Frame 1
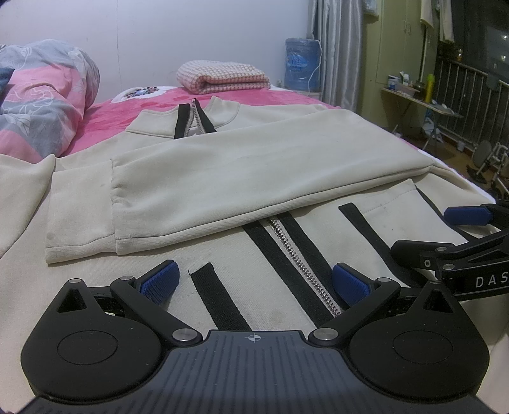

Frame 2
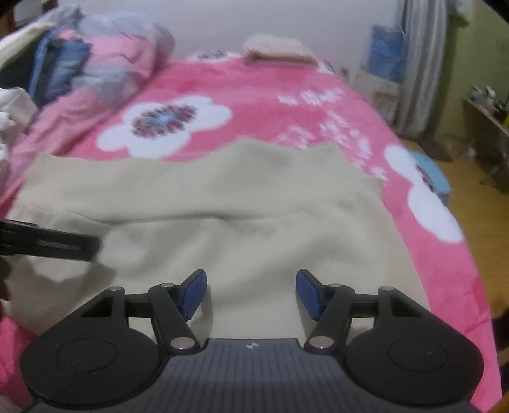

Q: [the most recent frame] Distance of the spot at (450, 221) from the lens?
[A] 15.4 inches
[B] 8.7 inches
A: [B]
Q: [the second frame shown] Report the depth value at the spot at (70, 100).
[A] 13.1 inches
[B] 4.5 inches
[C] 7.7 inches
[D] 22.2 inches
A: [A]
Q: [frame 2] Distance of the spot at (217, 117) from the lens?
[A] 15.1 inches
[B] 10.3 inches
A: [A]
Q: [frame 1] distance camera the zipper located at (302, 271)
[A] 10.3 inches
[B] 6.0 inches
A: [B]
